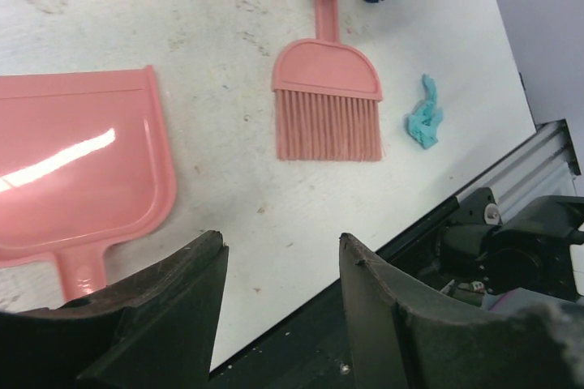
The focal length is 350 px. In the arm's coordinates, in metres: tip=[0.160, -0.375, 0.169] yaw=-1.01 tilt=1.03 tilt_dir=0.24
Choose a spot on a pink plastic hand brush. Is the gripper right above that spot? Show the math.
Pink plastic hand brush: at (326, 83)
Where the gripper would land: (198, 230)
Gap right in the picture ≈ 0.118 m
Gap up in the picture ≈ 0.143 m
Picture right, in the arm's axes = (cos(yaw), sin(yaw)) = (cos(-1.01), sin(-1.01)) = (0.532, -0.847)
Picture up, in the arm's axes = (-sin(yaw), cos(yaw)) = (0.847, 0.532)
Move = gap right × picture right + gap up × picture up = 0.118 × (0.532, -0.847) + 0.143 × (0.847, 0.532) = (0.184, -0.024) m
Target = tip + move = (0.160, -0.375) + (0.184, -0.024) = (0.344, -0.399) m
Distance to move = √(0.184² + (-0.024)²) = 0.186 m
Lined up (within 0.02 m)? 0.186 ≥ 0.02, so no
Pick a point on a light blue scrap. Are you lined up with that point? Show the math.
Light blue scrap: at (422, 121)
Where the gripper would land: (198, 230)
Gap right in the picture ≈ 0.243 m
Gap up in the picture ≈ 0.121 m
Picture right, in the arm's axes = (cos(yaw), sin(yaw)) = (cos(-1.01), sin(-1.01)) = (0.532, -0.847)
Picture up, in the arm's axes = (-sin(yaw), cos(yaw)) = (0.847, 0.532)
Move = gap right × picture right + gap up × picture up = 0.243 × (0.532, -0.847) + 0.121 × (0.847, 0.532) = (0.232, -0.141) m
Target = tip + move = (0.160, -0.375) + (0.232, -0.141) = (0.392, -0.516) m
Distance to move = √(0.232² + (-0.141)²) = 0.271 m
Lined up (within 0.02 m)? 0.271 ≥ 0.02, so no
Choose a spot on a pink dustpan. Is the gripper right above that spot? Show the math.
Pink dustpan: at (63, 176)
Where the gripper would land: (198, 230)
Gap right in the picture ≈ -0.095 m
Gap up in the picture ≈ 0.038 m
Picture right, in the arm's axes = (cos(yaw), sin(yaw)) = (cos(-1.01), sin(-1.01)) = (0.532, -0.847)
Picture up, in the arm's axes = (-sin(yaw), cos(yaw)) = (0.847, 0.532)
Move = gap right × picture right + gap up × picture up = -0.095 × (0.532, -0.847) + 0.038 × (0.847, 0.532) = (-0.018, 0.101) m
Target = tip + move = (0.160, -0.375) + (-0.018, 0.101) = (0.142, -0.274) m
Distance to move = √((-0.018)² + 0.101²) = 0.103 m
Lined up (within 0.02 m)? 0.103 ≥ 0.02, so no
